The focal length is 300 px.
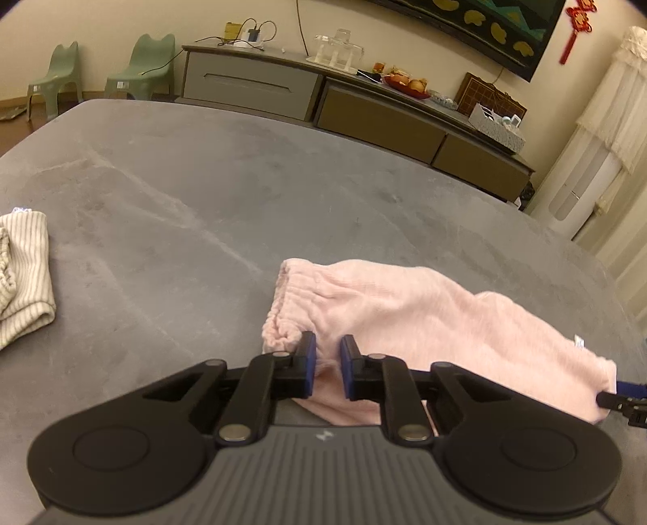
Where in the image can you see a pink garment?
(425, 319)

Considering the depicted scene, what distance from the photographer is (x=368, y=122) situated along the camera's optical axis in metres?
1.14

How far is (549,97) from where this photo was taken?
1.20 m

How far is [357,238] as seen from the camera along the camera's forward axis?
25.3cm

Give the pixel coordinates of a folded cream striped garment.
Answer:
[24, 275]

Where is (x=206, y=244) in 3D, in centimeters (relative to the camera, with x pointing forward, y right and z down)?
(19.9, -8.3, -2.1)

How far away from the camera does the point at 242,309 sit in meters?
0.17

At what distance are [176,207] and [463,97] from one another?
64.40 inches

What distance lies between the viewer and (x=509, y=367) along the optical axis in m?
0.18

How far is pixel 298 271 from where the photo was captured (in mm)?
174

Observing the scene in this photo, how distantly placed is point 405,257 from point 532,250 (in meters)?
0.27

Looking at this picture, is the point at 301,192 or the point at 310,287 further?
the point at 301,192

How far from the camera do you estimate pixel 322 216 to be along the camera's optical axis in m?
0.26

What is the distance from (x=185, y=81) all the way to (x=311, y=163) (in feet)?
3.86

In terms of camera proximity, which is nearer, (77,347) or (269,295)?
(77,347)

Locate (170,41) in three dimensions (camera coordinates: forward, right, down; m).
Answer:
(1.027, -0.796, -1.193)

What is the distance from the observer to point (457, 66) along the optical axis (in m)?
1.19

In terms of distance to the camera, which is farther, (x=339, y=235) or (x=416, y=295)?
(x=339, y=235)

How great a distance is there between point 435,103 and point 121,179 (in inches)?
55.36
